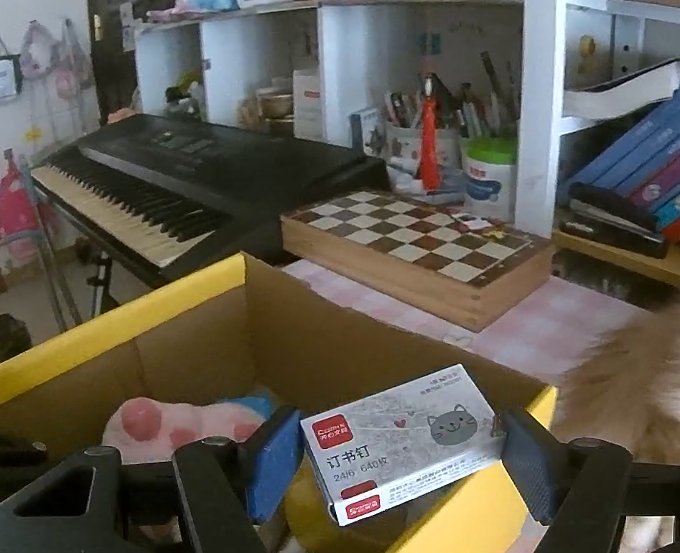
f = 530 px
Seen from the camera, of pixel (61, 151) and pixel (121, 393) the further one is pixel (61, 151).
The image puts pixel (11, 442) at a depth of 190 millimetres.
From where the picture was taken, pixel (249, 106) is about 1148 millimetres away.
The camera sees pixel (630, 307) at a depth of 490 millimetres.
From where the picture was taken, pixel (389, 429) is about 133 millimetres away.
